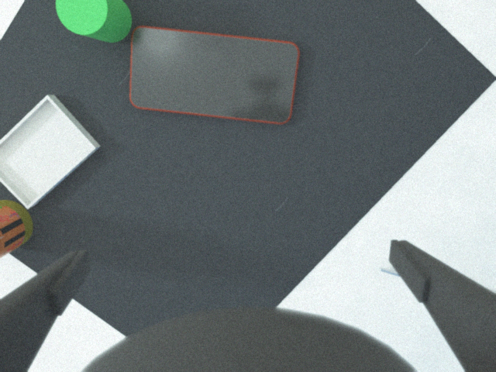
Q: What's the horizontal offset of the cylinder from the tool tip in this view, in centimeters? Format: JSON Positive means right.
A: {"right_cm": -11.3}
Q: What's the planar correction from the current tool axis to the phone, in centimeters? Format: JSON Use signs: + is right and down.
A: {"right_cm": -2.2, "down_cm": -3.5}
Q: How far is point (x=0, y=86) from where the fingertips are, in centimeters? Format: JSON
A: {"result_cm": 39.2}
Q: Should you shift left or right to be lined up with the tray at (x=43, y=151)? Format: JSON
A: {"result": "left"}
Q: tcp to the phone along the approach axis, how far
Answer in centimeters. Format: JSON
A: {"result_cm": 28.8}
Q: Lateral shift needed to align the end effector with point (x=418, y=208), in centimeters? Format: JSON Use signs: + is right.
A: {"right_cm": 18.9}
